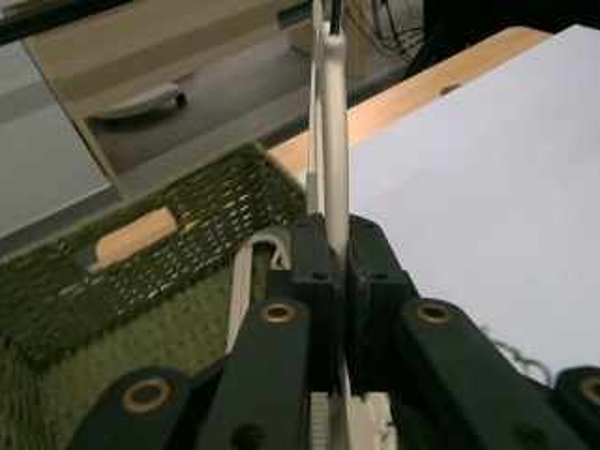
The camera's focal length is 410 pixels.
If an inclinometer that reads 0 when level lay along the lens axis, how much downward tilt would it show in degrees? 46 degrees
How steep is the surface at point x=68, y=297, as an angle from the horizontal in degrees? 90 degrees
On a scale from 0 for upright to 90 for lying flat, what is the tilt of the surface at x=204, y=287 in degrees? 85 degrees
